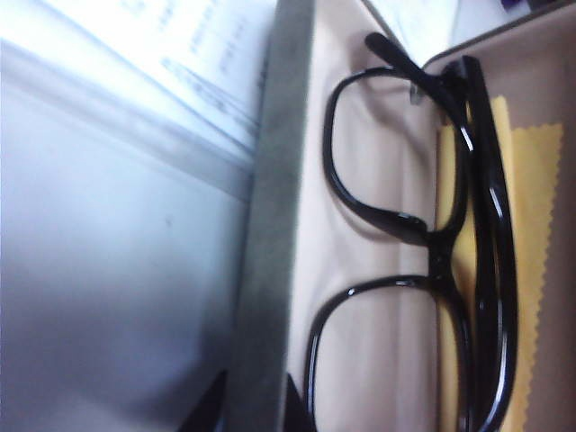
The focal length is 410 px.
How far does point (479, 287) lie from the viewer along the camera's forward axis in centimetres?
13.4

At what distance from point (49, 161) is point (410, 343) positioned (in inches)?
5.04

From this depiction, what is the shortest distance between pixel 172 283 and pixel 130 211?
0.88 inches

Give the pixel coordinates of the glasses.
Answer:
(439, 260)

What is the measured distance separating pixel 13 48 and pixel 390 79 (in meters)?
0.121

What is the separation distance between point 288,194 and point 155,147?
0.041m

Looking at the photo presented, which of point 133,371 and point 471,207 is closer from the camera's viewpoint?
point 133,371

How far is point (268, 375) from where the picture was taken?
0.083 metres

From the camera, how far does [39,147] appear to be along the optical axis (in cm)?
9.6

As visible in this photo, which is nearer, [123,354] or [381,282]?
[123,354]

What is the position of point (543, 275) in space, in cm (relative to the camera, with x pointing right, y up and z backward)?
(8.4, -2.0, -13.9)

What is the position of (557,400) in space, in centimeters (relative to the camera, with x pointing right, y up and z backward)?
(8.2, -5.7, -12.8)

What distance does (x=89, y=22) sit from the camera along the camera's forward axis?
0.337 feet

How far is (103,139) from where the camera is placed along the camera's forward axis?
0.104 metres

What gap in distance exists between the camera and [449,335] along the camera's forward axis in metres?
0.141

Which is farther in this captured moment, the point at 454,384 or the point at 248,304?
the point at 454,384

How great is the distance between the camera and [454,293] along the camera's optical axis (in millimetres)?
141

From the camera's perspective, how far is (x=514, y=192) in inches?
5.84

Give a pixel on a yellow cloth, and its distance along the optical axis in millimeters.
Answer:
[526, 207], 146 millimeters
